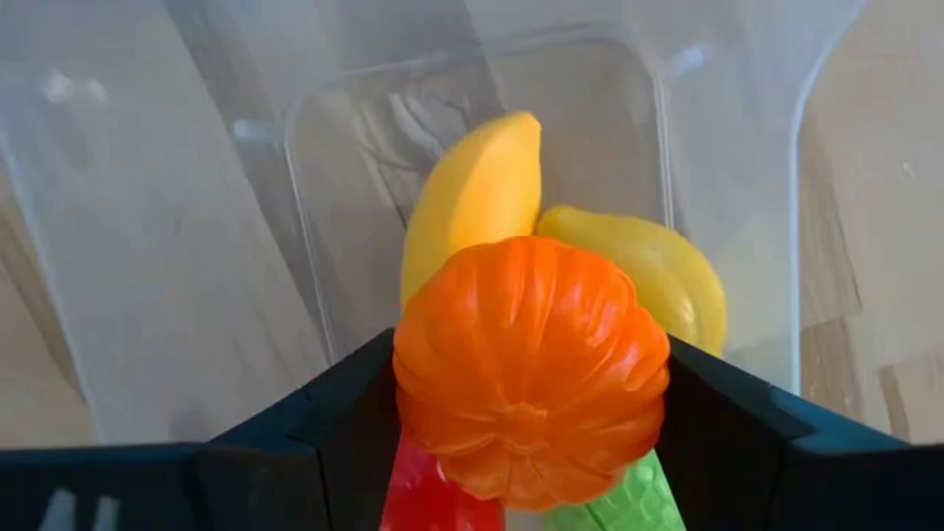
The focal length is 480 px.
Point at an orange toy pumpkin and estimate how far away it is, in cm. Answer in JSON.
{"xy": [533, 348], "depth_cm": 7.7}
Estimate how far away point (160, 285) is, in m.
0.17
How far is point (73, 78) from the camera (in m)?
0.16
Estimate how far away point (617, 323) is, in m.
0.08
